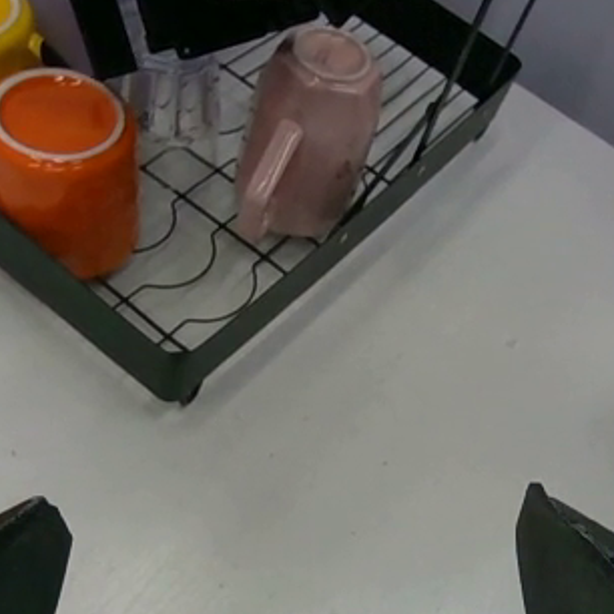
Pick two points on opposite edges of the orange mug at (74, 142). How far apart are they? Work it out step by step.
Actual size ≈ 8.8 cm
Edge pixels: (11, 219), (115, 94)
Size in the image = √((115 - 11)² + (219 - 94)²) = 163 px
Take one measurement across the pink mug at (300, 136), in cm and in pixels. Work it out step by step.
Actual size ≈ 7.0 cm
Edge pixels: (252, 125), (365, 152)
Size in the image = √((365 - 252)² + (152 - 125)²) = 116 px
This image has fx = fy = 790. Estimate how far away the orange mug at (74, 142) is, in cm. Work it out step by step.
Depth = focal length · actual size / size in the image = 790 · 8.8 / 163 = 42.7 cm
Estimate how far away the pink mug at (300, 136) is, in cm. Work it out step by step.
Depth = focal length · actual size / size in the image = 790 · 7.0 / 116 = 47.7 cm
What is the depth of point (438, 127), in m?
0.63
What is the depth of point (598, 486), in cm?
51.6
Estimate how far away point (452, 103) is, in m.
0.66
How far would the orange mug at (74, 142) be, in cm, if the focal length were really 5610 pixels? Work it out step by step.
Depth = focal length · actual size / size in the image = 5610 · 8.8 / 163 = 302.9 cm
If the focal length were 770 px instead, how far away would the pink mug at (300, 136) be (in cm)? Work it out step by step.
Depth = focal length · actual size / size in the image = 770 · 7.0 / 116 = 46.5 cm
